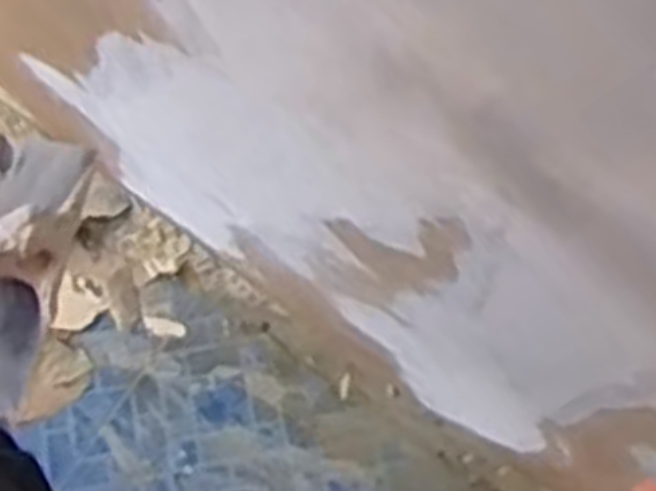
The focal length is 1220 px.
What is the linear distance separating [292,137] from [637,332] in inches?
10.41

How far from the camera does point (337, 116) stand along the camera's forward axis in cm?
74.6

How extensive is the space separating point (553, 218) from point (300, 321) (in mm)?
874

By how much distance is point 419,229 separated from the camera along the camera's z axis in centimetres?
84.0

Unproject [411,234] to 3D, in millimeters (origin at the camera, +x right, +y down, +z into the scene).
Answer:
(59, -9, 875)

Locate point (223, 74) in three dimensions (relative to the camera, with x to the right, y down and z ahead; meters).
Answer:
(-0.071, -0.116, 0.823)

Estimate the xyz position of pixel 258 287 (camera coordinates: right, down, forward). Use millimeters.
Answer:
(-87, 51, 1529)

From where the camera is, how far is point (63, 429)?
1505mm

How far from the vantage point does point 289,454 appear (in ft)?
4.897

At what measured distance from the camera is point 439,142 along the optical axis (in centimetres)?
68.3

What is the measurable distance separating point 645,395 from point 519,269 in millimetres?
148

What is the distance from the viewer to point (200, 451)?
4.910 feet

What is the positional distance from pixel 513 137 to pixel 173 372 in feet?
3.230

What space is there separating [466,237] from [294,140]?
14.5 centimetres

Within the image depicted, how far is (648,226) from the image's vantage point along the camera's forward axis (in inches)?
23.24

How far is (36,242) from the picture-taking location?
500mm

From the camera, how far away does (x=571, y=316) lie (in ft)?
2.651

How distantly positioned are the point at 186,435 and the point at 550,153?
0.993 metres
